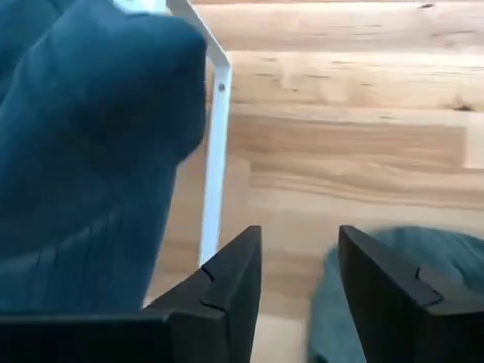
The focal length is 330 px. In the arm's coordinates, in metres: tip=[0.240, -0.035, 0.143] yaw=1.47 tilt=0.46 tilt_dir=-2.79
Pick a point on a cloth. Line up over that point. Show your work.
Cloth: at (76, 76)
Spot straight below the gripper: (327, 215)
Gap right in the picture ≈ -0.080 m
Gap up in the picture ≈ 0.056 m
Picture right, in the arm's axes = (cos(yaw), sin(yaw)) = (cos(1.47), sin(1.47)) = (0.101, 0.995)
Picture up, in the arm's axes = (-sin(yaw), cos(yaw)) = (-0.995, 0.101)
Move = gap right × picture right + gap up × picture up = -0.080 × (0.101, 0.995) + 0.056 × (-0.995, 0.101) = (-0.064, -0.074) m
New position = tip + move = (0.240, -0.035) + (-0.064, -0.074) = (0.176, -0.109) m
Length of the move = √((-0.064)² + (-0.074)²) = 0.098 m
Lined up to begin with (within 0.02 m)? 0.098 ≥ 0.02, so no
